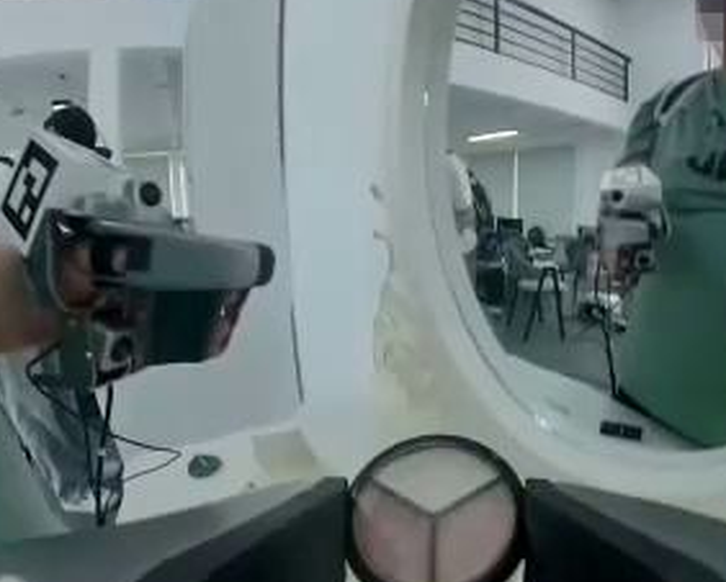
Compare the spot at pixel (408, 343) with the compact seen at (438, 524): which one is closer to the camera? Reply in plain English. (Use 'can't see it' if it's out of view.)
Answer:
The compact seen at (438, 524) is nearer the lens.
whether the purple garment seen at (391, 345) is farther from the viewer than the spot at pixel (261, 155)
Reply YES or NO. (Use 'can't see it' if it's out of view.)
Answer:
can't see it
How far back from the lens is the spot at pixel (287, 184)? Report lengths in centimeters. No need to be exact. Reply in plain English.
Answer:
The depth is 109cm.
